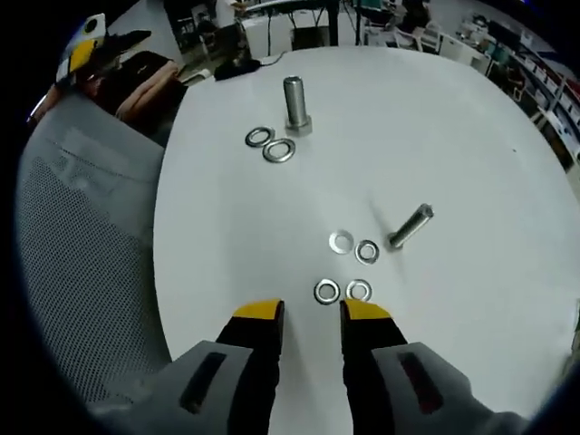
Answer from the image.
**What is the depth value of the small washer near column 324, row 281? Report lengths in centimeters.**
13.8

**Let's figure out how wide the small washer near column 324, row 281 is. Report lengths in centimeters.**
2.0

